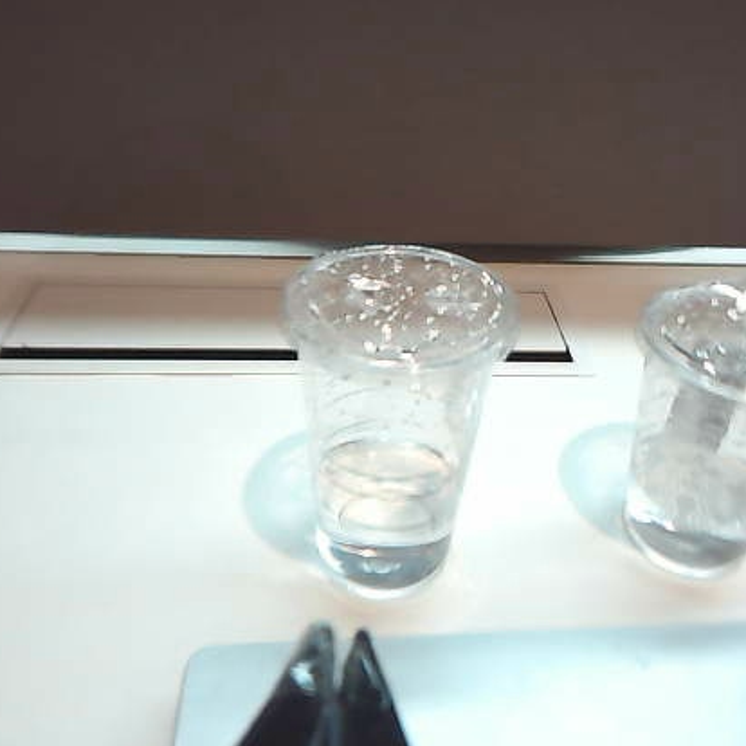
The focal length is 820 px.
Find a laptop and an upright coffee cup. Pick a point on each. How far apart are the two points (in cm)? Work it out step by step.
Laptop: pixel (586, 700), depth ~ 32.8 cm
Upright coffee cup: pixel (393, 420), depth ~ 32.1 cm
Gap in the image plane ~ 13.6 cm
Depth gap = 32.8 - 32.1 = 0.7 cm
Distance = sqrt(gap in the image plane**2 + depth gap**2) = sqrt(13.6**2 + 0.7**2) = 13.6 cm
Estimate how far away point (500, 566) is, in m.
0.409
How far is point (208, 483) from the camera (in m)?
0.443
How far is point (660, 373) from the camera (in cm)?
37.1
